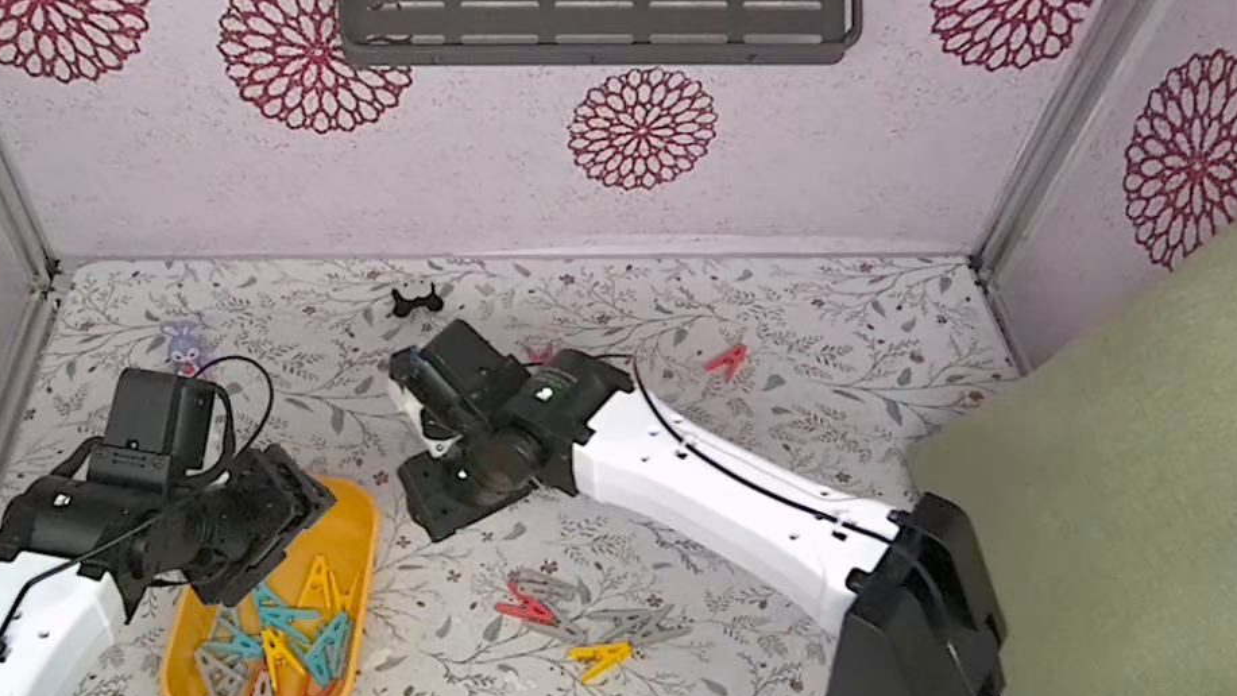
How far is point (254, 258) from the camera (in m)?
1.256
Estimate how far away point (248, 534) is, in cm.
69.2
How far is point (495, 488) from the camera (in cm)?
72.0
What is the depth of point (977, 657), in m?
0.540
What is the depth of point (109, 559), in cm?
52.3
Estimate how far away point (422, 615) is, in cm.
94.9
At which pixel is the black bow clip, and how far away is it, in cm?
(433, 301), 119.9 cm
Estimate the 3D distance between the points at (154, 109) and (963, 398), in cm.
94.9
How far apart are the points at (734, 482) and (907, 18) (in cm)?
71.9
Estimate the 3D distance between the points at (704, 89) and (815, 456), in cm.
41.8
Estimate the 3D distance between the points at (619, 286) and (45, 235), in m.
0.713
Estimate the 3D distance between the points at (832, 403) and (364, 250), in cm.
58.9
